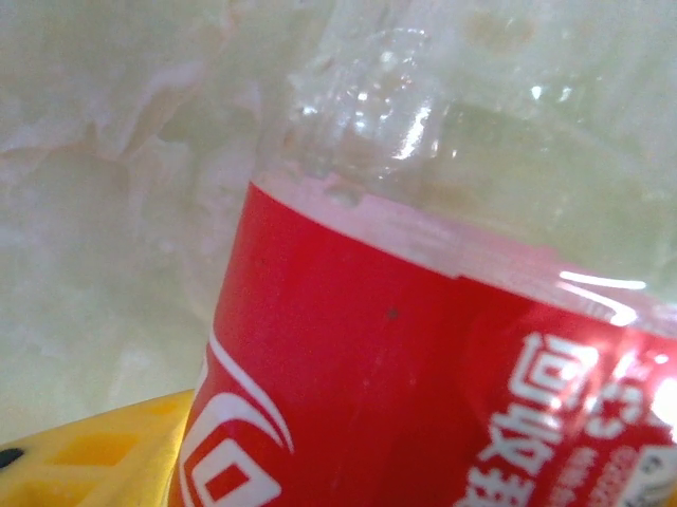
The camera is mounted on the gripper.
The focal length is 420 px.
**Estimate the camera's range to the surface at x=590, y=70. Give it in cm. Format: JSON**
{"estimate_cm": 9.6}

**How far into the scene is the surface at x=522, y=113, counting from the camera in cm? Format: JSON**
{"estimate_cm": 10.0}

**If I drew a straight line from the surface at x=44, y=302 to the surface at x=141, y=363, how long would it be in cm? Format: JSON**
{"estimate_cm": 3.1}

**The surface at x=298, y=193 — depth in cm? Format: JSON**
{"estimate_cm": 10.6}

